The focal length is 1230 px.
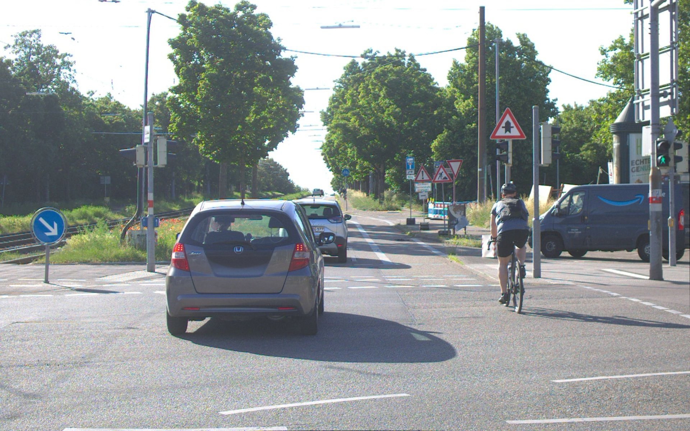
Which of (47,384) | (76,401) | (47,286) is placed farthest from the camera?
(47,286)

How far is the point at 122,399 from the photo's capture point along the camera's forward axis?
353 inches

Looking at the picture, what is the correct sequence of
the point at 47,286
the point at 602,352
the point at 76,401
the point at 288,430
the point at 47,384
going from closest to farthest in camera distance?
1. the point at 288,430
2. the point at 76,401
3. the point at 47,384
4. the point at 602,352
5. the point at 47,286

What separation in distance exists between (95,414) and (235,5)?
42.4m

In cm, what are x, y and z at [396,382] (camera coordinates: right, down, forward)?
(43, 136, 981)

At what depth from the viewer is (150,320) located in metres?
14.7

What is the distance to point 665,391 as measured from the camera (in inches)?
364

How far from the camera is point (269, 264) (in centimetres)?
1244

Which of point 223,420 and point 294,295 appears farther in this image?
point 294,295

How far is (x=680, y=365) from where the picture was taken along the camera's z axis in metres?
10.9

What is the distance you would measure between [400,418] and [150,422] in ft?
5.42

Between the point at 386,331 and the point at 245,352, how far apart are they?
8.03 feet

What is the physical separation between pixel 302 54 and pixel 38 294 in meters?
30.1

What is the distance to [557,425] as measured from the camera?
792 cm

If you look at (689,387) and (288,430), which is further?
(689,387)

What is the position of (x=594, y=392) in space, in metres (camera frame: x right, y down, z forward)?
(1.88, 1.35, 9.22)

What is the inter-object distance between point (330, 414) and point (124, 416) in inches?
55.5

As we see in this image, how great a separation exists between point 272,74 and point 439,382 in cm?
4224

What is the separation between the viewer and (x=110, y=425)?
26.6 feet

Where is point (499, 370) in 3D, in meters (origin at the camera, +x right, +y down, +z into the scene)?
(1.33, 1.34, 10.42)

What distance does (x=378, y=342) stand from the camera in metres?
12.6

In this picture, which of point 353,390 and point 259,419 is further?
point 353,390

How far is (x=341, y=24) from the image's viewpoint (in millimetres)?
49731
